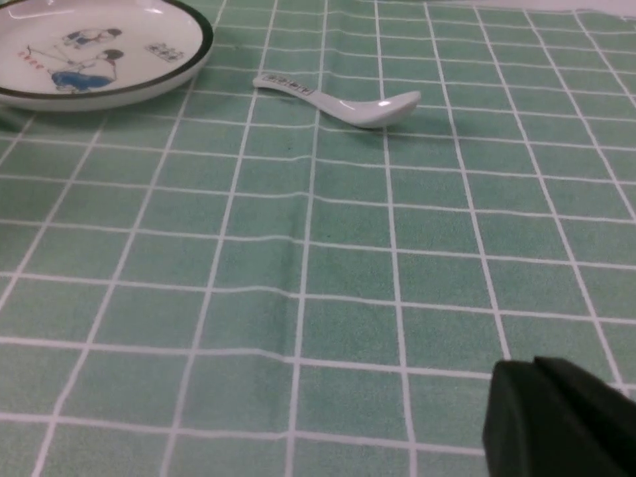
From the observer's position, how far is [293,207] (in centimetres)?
35.5

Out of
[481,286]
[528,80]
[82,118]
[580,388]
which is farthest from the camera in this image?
[528,80]

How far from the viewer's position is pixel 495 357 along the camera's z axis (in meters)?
0.282

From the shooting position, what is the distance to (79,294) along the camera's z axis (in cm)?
29.5

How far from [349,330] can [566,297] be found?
0.118m

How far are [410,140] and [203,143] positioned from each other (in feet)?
0.462

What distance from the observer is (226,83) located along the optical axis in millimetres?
459

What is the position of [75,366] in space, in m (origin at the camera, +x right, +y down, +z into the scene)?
(-0.107, 0.056, 0.264)

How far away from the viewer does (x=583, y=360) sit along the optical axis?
0.929ft

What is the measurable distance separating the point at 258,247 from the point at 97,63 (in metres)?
0.233

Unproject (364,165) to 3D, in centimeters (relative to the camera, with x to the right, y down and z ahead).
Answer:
(3.0, -4.8, 39.1)

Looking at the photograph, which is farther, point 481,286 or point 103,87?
point 103,87

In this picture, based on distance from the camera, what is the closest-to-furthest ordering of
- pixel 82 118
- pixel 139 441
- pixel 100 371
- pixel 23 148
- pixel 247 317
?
pixel 139 441
pixel 100 371
pixel 247 317
pixel 23 148
pixel 82 118

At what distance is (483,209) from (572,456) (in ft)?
0.961

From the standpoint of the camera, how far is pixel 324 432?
9.72 inches

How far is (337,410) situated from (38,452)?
12.0cm

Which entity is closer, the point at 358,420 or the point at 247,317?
the point at 358,420

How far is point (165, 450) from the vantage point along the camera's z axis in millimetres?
237

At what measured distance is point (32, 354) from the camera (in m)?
0.268

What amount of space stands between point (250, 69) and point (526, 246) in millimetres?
259

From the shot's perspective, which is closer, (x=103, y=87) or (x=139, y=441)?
(x=139, y=441)

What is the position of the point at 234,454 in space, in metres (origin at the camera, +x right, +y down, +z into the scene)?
(-0.033, 0.086, 0.238)

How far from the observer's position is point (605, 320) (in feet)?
0.998
